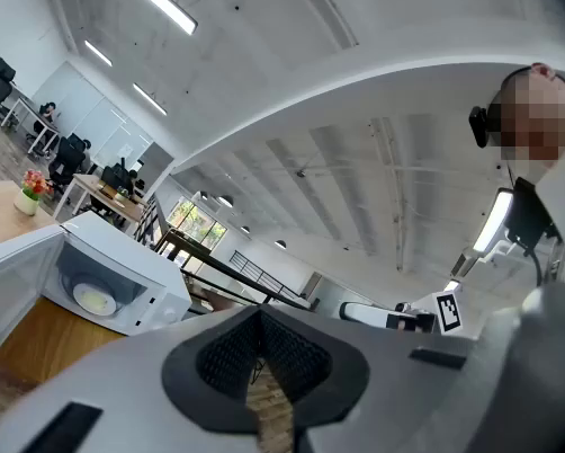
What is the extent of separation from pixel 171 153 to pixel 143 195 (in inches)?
61.18

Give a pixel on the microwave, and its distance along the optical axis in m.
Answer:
[122, 255], 0.371 m

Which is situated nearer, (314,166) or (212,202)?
(314,166)

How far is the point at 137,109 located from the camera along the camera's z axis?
10.801 feet

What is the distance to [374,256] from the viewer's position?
5.276 m

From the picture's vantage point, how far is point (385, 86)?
0.564m

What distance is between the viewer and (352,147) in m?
2.550

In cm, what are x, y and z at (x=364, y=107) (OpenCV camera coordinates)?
(42.4, -57.8, 71.8)

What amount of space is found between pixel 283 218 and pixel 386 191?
3.867 meters

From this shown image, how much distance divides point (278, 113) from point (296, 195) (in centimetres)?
365.2

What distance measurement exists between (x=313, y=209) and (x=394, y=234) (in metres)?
2.117

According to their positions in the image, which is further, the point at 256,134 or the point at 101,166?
the point at 101,166

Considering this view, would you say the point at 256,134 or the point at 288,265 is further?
the point at 288,265

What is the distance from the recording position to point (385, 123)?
1810mm

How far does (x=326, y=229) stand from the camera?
5259 millimetres

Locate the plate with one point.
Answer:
[93,296]

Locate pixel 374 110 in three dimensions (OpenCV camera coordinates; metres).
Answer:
(0.467, -0.553, 0.704)

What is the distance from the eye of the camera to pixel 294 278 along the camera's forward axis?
6733 mm

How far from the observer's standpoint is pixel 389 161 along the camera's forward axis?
7.421ft
